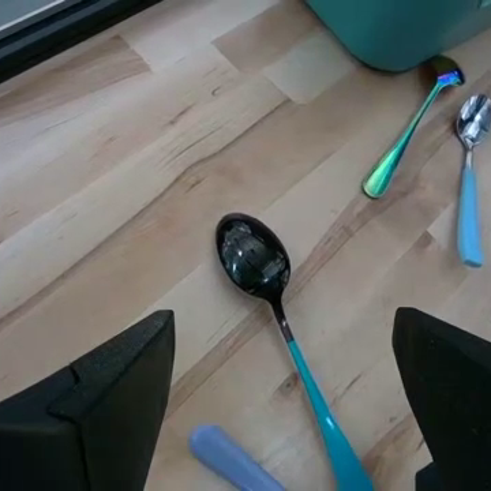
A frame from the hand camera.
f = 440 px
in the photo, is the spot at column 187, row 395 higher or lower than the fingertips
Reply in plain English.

In the photo, the spot at column 187, row 395 appears lower than the fingertips.

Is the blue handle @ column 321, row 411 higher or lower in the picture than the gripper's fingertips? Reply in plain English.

In the picture, the blue handle @ column 321, row 411 appears lower than the gripper's fingertips.

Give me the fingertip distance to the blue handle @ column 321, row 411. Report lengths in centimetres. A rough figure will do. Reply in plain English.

About 17 cm from the blue handle @ column 321, row 411.

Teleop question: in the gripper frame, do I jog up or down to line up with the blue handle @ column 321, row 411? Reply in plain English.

Shift down.

